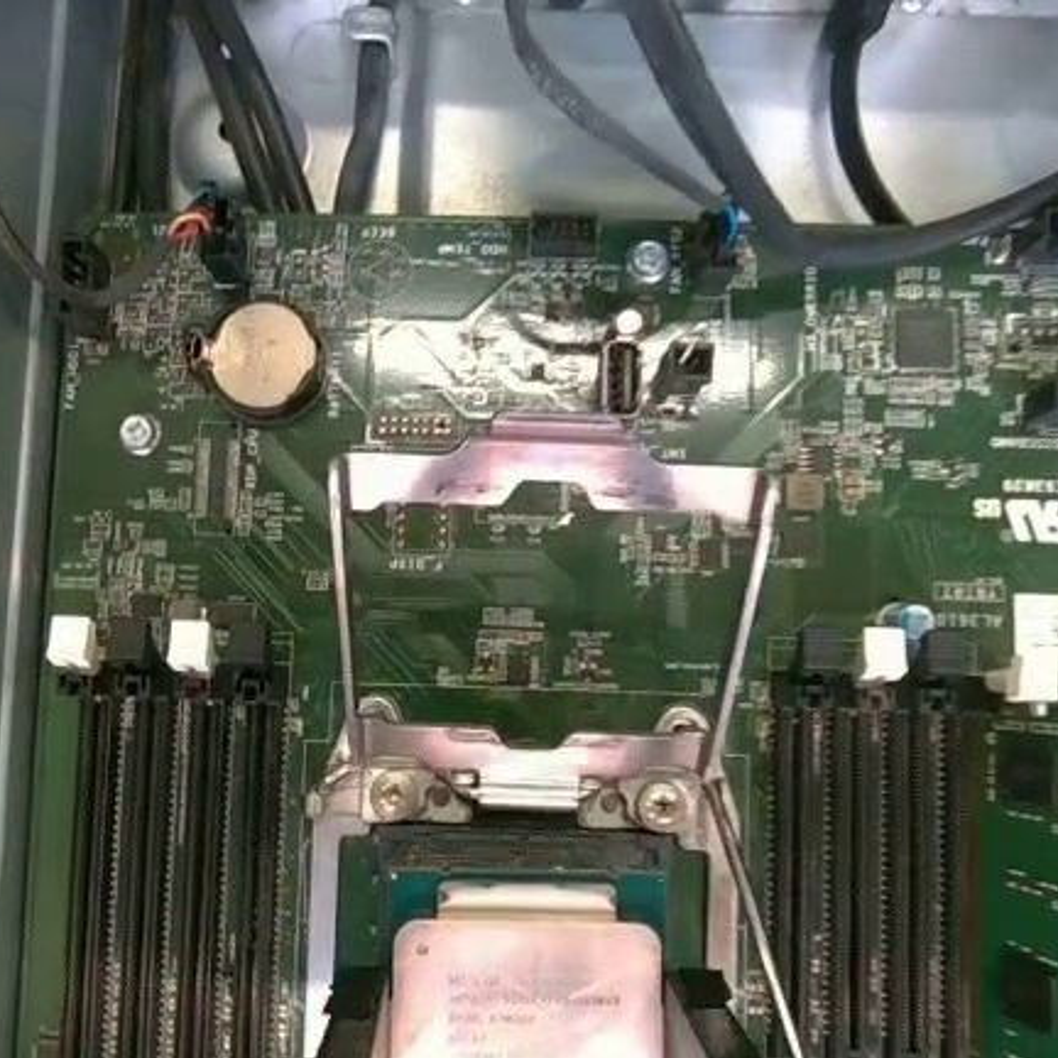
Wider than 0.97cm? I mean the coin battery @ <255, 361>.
yes
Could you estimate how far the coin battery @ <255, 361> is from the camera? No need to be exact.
18cm
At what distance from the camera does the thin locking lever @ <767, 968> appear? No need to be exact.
17cm
